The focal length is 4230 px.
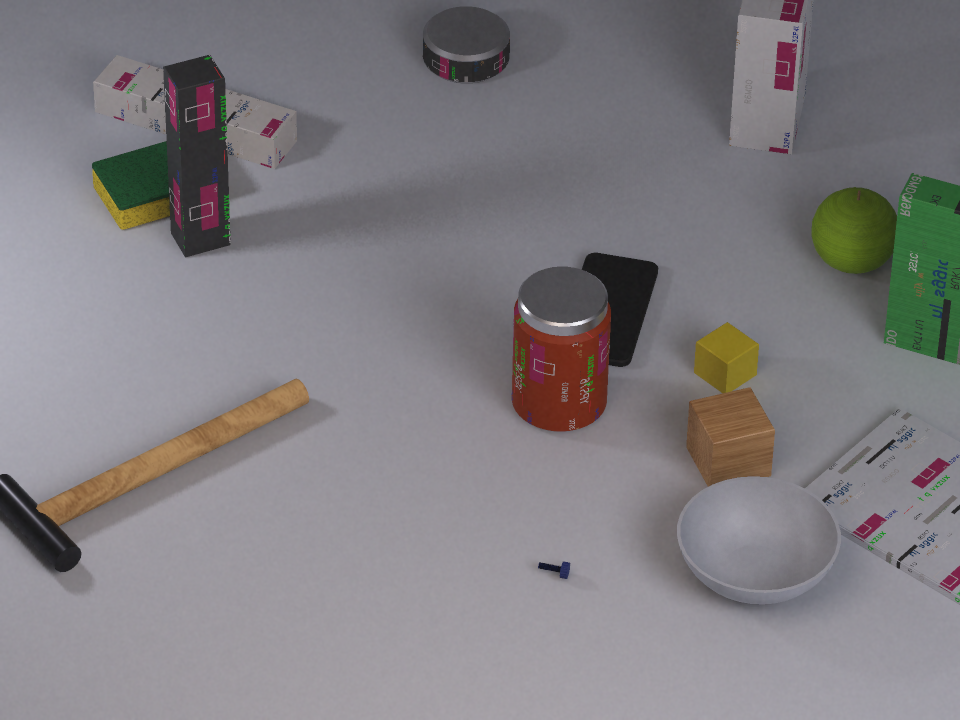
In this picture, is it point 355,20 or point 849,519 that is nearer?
point 849,519

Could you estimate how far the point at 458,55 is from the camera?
408.5 centimetres

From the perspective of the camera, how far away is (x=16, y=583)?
3.60 meters

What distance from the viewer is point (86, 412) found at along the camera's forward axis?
12.332 ft

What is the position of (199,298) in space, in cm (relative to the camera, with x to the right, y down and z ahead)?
(-25.7, -5.6, 387.3)

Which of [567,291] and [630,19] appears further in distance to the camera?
[630,19]

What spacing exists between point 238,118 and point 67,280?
0.805ft

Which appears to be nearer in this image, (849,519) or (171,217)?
(849,519)

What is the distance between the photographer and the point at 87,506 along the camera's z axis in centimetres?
365.0

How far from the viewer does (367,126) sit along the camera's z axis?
4058mm

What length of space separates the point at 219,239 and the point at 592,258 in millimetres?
346

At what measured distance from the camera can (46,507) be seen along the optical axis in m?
3.63

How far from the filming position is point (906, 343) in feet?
12.56

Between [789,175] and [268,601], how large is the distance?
740 millimetres

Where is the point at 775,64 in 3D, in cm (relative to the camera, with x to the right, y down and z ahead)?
(27.7, -27.7, 396.7)

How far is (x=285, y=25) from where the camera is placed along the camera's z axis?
417.1 cm

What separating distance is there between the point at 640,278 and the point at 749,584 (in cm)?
39.6

